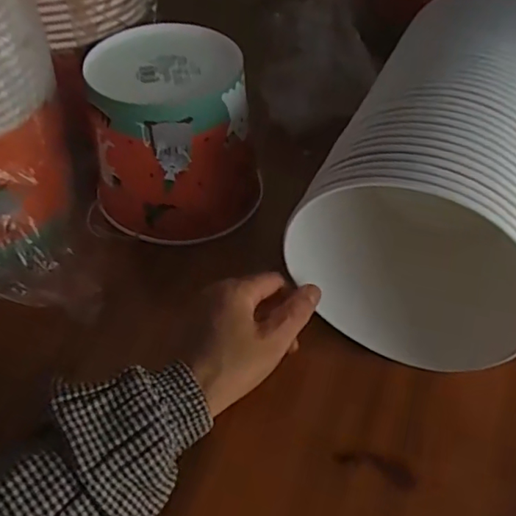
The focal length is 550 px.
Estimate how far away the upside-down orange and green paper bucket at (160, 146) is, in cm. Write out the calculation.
Opposite edges: (171, 23), (171, 244)
Actual span: about 19.5 cm
Span in the image = 244 - 23 = 221 px
Depth = focal length * actual span / span in the image = 550 * 19.5 / 221 = 48.5 cm
